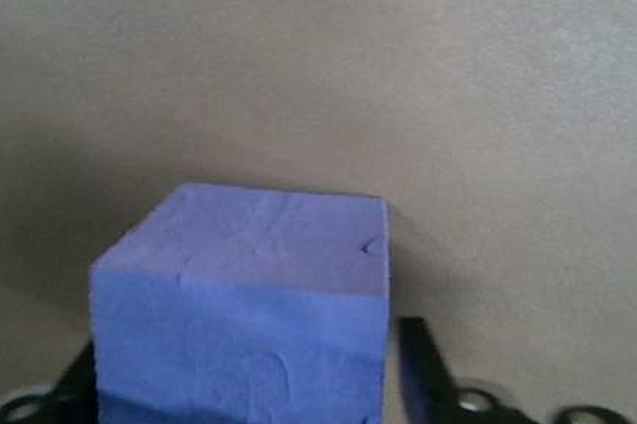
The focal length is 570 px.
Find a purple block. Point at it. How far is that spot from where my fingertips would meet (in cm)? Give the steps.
Where the fingertips would meet: pixel (265, 335), depth ~ 16.4 cm
Purple block: pixel (238, 308), depth ~ 10.8 cm
Ahead = object depth - fingertip depth = 10.8 - 16.4 = -5.6 cm
Right of the fingertips ~ -0.1 cm
Down from the fingertips ~ -2.5 cm
Straight-line distance = sqrt(ahead**2 + right**2 + down**2) = sqrt((-5.6)**2 + (-0.1)**2 + (-2.5)**2) = 6.1 cm
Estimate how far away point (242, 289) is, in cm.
10.8
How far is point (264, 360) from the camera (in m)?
0.110
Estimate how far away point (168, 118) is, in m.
0.167
